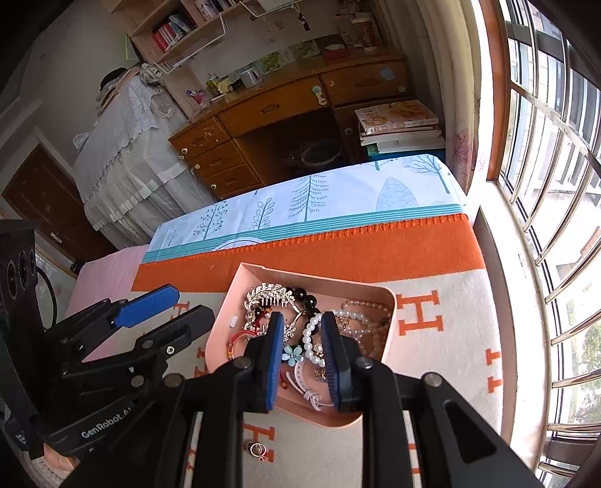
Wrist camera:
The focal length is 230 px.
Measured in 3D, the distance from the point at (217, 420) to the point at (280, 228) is 30.6 centimetres.
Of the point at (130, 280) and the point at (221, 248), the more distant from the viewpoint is the point at (130, 280).
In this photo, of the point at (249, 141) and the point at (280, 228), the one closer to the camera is the point at (280, 228).
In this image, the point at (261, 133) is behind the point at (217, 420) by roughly 108.2 centimetres.
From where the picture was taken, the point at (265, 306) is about 25.7 centimetres away.
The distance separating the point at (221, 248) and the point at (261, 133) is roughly 102.2 centimetres.
